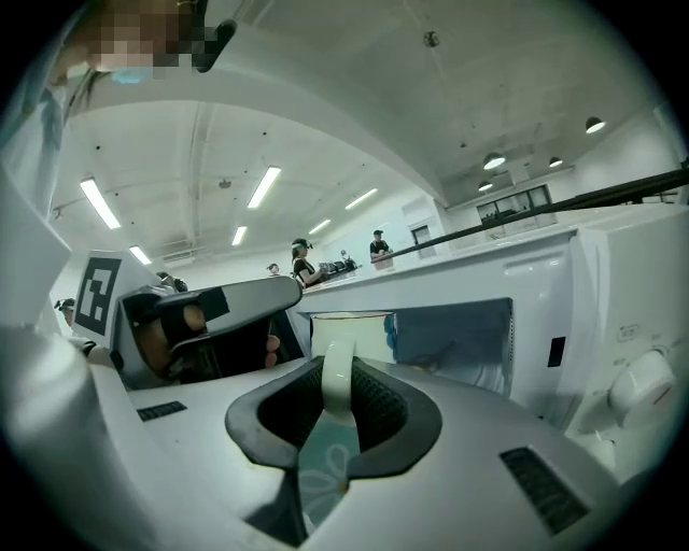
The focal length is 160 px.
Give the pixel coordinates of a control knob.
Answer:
(637, 386)

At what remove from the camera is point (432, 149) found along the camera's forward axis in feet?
9.17

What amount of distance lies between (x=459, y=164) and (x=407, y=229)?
242.8 centimetres

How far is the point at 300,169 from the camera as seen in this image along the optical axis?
330.1cm

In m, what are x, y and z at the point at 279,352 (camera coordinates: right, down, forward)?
(-0.113, 0.136, 0.262)

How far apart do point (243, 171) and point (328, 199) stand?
286.2 cm

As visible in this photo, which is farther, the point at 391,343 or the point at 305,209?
the point at 305,209

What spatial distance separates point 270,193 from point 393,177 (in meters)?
3.47

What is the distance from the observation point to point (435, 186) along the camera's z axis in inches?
133.21

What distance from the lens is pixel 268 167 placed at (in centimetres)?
202.4

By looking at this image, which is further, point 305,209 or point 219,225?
point 305,209

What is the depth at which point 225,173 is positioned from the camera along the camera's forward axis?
2.46 meters

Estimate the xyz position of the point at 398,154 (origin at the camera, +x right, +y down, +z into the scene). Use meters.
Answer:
(0.709, -1.544, 1.737)

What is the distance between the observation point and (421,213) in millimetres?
4439

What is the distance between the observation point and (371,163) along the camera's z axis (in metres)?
3.80

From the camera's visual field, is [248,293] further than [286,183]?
No

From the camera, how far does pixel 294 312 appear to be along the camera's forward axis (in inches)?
10.82

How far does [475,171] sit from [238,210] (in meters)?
6.88
